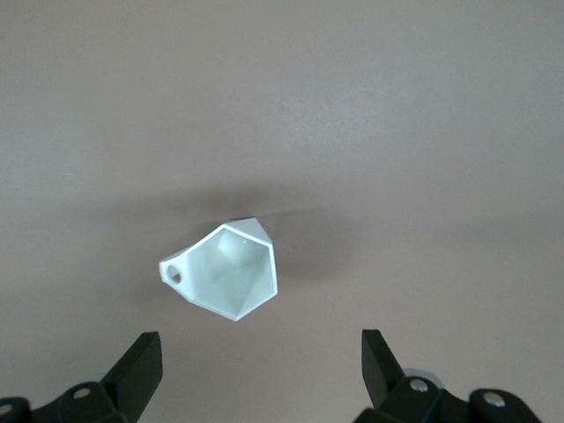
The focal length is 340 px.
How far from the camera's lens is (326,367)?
1.359ft

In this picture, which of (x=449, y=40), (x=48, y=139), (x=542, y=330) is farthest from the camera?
(x=542, y=330)

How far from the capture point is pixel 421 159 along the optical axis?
0.369 meters

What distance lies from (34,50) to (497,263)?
0.558 metres

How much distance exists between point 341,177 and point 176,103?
195 mm

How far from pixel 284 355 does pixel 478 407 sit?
34.6 centimetres

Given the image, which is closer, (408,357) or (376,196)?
(376,196)

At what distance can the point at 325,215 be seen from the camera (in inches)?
15.11

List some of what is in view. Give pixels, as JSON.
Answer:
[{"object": "cup", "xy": [225, 269]}]

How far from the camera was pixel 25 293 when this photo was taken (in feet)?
1.333

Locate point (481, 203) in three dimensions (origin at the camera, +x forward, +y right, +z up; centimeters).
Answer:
(37.6, 21.9, 1.1)

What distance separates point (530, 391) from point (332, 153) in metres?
0.379

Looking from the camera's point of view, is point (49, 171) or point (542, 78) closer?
point (542, 78)

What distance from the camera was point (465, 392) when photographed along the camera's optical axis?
0.414 meters

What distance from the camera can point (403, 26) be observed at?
0.346 m

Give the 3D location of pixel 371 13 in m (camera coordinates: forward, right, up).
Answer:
(0.344, 0.089, 0.203)

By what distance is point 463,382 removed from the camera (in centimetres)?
41.3

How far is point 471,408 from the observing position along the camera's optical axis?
0.096m
